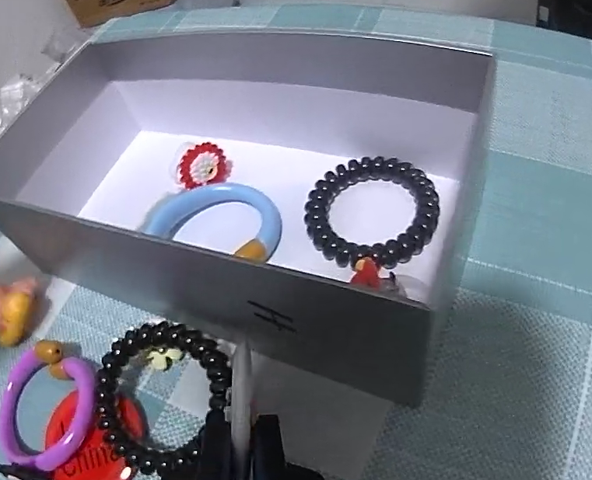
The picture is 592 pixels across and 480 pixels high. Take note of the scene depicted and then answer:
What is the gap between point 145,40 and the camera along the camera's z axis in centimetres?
19.1

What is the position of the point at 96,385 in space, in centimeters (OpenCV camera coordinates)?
(-6.8, 4.9, 14.8)

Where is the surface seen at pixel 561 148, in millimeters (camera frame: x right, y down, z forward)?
(118, -44, 188)

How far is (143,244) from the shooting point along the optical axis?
121mm

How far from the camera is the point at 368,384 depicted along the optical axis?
0.450ft

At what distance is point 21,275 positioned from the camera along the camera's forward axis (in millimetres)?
207

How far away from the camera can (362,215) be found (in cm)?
18.5

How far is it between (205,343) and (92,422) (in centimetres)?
4.8

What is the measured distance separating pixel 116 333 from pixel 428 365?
121 millimetres

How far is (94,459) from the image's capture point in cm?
13.9

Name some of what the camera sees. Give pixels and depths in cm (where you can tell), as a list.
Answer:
- checked tabletop [582, 309]: 14.5 cm
- black bead bracelet [166, 398]
- blue bangle [224, 216]
- purple bangle [45, 410]
- black coil hair tie [372, 212]
- red flower charm [204, 165]: 20.1 cm

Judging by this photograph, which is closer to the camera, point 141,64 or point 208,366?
point 208,366

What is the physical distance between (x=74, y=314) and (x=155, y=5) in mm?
1044

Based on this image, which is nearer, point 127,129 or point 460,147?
point 460,147

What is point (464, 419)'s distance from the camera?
5.23 inches

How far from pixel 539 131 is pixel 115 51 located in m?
0.197

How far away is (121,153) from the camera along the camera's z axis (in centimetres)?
24.1

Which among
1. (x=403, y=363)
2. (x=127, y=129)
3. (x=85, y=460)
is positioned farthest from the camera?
(x=127, y=129)
